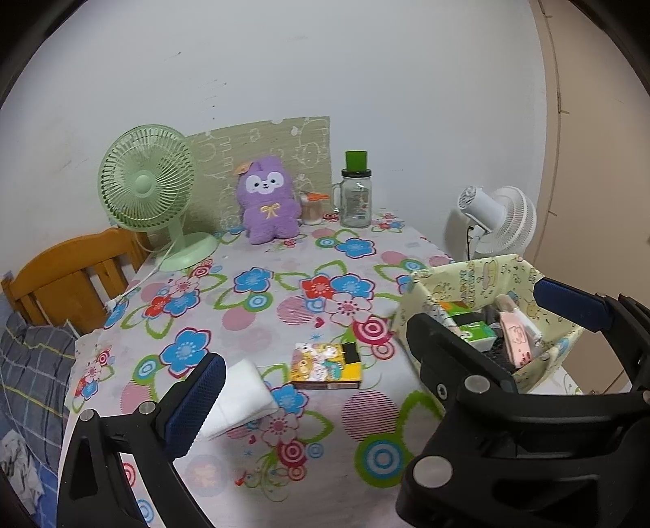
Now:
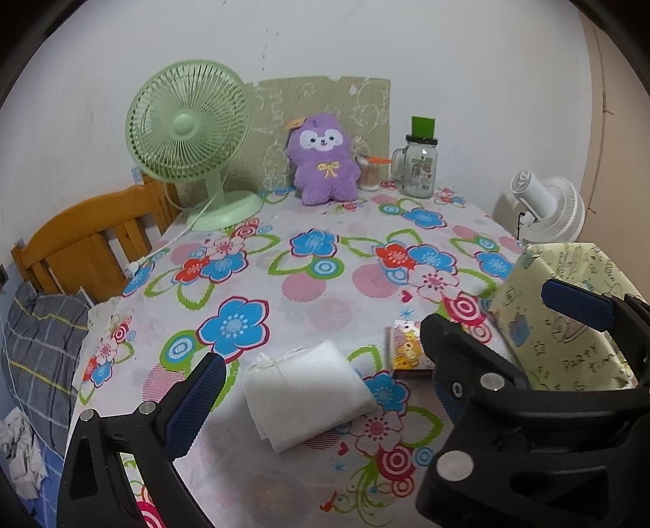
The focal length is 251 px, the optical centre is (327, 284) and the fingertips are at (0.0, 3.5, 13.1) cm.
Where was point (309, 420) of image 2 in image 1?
[229, 417]
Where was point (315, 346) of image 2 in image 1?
[235, 364]
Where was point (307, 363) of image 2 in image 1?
[229, 377]
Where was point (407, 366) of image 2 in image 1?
[300, 378]
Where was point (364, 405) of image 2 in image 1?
[268, 407]
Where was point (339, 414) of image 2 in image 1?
[250, 414]
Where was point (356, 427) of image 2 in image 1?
[263, 424]
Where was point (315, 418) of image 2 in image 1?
[233, 417]
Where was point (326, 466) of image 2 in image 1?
[240, 451]
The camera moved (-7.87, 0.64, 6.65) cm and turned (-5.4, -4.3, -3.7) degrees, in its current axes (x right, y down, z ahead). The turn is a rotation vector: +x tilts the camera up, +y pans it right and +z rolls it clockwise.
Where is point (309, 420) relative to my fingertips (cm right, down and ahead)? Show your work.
Match in image 1: (229, 417)
Lens distortion: too large to triangulate
Depth ≈ 16.1 cm
Right of the camera ≈ -1.3 cm
Down from the camera ≈ 9.8 cm
From the fingertips = (right, down, depth) - fingertips = (-1.3, 9.8, 16.1) - (0.0, 3.5, 13.1) = (-1.3, 6.3, 3.0) cm
Between the fingers? no
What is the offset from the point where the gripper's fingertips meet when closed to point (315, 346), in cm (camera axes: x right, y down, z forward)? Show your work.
Match in image 1: (235, 364)
Lens distortion: too large to triangulate
Depth ≈ 20.6 cm
Right of the camera ≈ -1.0 cm
Down from the camera ≈ 5.3 cm
From the fingertips = (right, down, depth) - fingertips = (-1.0, 5.3, 20.6) - (0.0, 3.5, 13.1) = (-1.0, 1.8, 7.5) cm
Between the fingers? no
